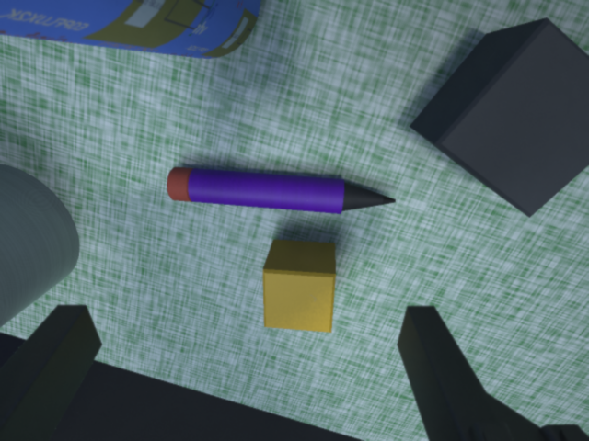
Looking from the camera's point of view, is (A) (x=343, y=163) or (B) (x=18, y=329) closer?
(A) (x=343, y=163)

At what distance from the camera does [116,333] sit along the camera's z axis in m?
0.242

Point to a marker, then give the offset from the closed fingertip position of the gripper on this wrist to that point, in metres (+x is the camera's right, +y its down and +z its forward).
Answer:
(270, 190), offset (0.001, -0.045, 0.070)

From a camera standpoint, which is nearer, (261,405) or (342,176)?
(342,176)

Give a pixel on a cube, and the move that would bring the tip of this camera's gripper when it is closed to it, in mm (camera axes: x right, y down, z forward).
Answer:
[515, 113], offset (88, -67, 18)

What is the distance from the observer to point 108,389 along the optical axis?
0.578 metres

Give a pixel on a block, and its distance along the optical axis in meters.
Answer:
(299, 285), 0.168 meters

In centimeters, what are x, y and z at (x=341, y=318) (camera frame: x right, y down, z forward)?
(3.0, 6.2, 21.7)

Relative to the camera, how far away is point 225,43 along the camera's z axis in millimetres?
139

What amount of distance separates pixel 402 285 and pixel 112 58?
198 mm

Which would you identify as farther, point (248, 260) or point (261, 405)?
point (261, 405)

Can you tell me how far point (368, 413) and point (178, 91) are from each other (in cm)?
24.6

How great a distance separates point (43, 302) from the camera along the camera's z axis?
0.237 meters

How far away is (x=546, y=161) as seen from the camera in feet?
0.400

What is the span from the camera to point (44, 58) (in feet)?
0.566

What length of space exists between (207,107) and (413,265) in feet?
0.468

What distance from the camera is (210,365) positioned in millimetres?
245

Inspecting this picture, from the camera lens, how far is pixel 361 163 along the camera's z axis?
0.582 feet

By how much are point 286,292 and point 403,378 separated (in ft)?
0.401

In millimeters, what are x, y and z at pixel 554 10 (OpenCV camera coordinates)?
(109, -88, 144)
